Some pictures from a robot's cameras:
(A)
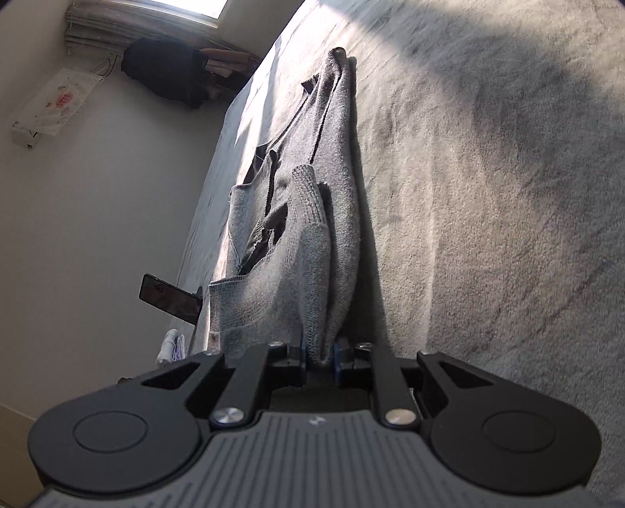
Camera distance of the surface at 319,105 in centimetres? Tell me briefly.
29cm.

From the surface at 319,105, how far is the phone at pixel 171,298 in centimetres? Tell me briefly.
About 56cm, straight-line.

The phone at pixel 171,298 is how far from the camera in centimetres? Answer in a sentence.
I'd estimate 64cm.

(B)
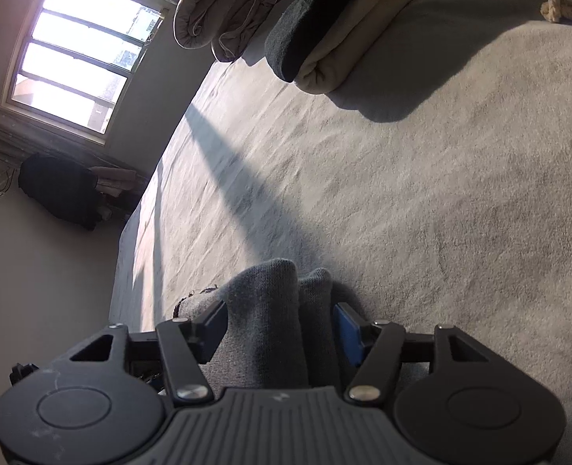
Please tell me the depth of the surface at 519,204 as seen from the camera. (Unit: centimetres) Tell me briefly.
Depth: 11cm.

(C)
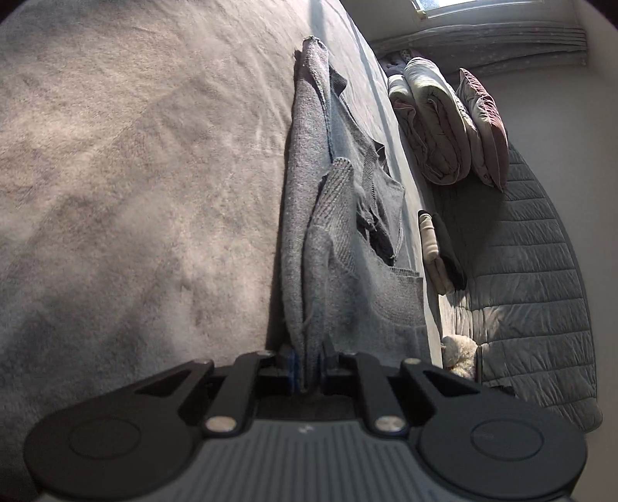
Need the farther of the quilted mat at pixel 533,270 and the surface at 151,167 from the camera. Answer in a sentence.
The quilted mat at pixel 533,270 is farther.

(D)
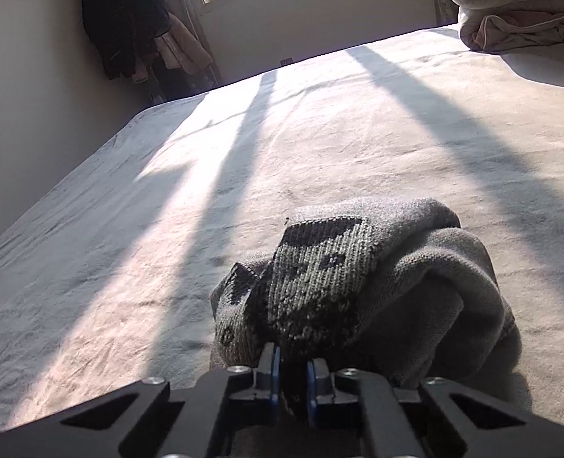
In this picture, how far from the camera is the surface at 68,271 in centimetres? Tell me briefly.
57cm.

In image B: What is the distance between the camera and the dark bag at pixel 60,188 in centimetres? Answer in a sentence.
It's 206cm away.

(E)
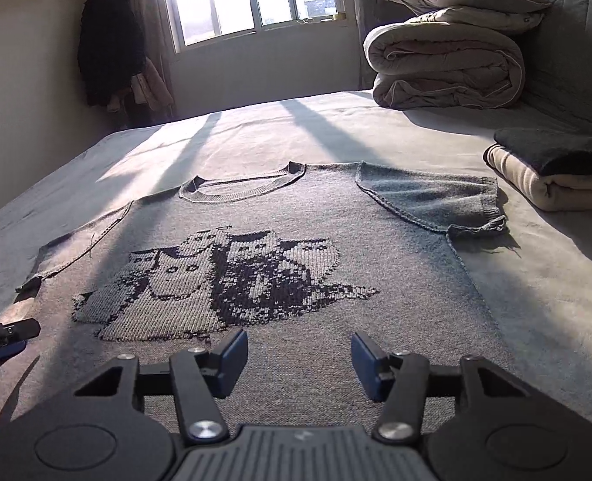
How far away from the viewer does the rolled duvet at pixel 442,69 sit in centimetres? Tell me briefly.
Approximately 79cm.

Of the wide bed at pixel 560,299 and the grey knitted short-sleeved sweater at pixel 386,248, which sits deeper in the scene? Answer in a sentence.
That's the grey knitted short-sleeved sweater.

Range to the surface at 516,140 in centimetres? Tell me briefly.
33cm, roughly.

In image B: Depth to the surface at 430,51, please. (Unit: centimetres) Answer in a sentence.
The depth is 19cm.

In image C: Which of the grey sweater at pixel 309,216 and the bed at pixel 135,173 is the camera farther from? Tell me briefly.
The grey sweater.

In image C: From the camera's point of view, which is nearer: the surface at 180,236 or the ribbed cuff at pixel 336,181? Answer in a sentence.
Pretty sure it's the surface at 180,236.

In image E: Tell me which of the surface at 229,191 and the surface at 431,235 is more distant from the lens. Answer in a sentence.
The surface at 229,191 lies farther out.

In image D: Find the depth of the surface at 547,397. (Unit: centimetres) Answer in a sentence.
It's roughly 16cm from the lens.

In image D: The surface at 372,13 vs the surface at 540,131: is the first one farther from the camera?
yes

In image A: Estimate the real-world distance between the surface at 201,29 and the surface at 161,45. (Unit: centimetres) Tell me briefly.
Best guess: 40cm.

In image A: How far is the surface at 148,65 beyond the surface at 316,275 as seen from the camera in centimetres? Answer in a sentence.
The surface at 148,65 is farther by 181cm.

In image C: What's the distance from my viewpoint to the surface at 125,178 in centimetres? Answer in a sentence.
I'd estimate 9cm.

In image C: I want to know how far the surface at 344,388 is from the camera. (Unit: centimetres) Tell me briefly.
About 10cm.

